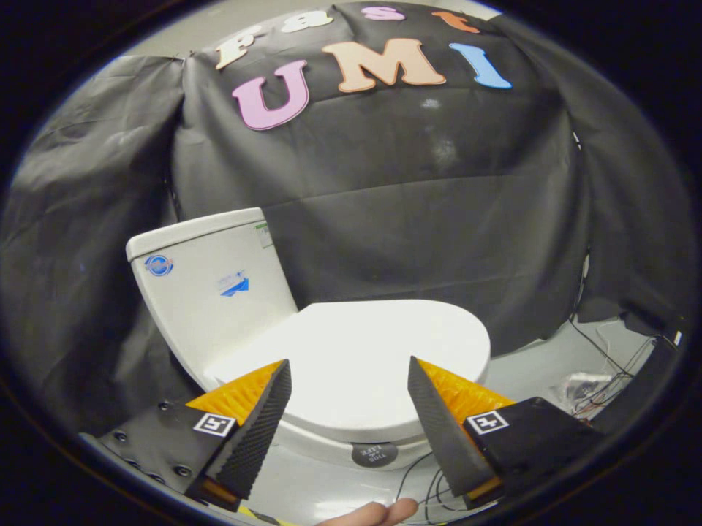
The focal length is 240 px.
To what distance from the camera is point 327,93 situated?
558mm

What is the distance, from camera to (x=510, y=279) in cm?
66.5

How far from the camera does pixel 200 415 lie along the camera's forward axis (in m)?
0.062

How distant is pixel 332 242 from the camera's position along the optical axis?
71.5cm

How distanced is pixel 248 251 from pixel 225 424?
492 millimetres

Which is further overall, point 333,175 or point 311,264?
point 311,264

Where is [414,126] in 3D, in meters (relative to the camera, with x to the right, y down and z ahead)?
(0.182, -0.465, 0.578)

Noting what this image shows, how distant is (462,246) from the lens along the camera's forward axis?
0.668m

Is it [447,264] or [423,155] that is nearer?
[423,155]

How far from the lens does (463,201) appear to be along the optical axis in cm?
63.3

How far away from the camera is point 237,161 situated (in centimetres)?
68.1

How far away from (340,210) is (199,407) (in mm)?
664

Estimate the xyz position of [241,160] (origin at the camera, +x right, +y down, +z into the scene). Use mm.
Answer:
(-367, -400, 678)

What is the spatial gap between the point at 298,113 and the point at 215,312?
0.686 metres

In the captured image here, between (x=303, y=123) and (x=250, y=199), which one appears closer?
(x=303, y=123)

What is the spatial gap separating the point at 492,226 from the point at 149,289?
0.863m

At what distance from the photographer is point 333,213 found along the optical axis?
0.692m
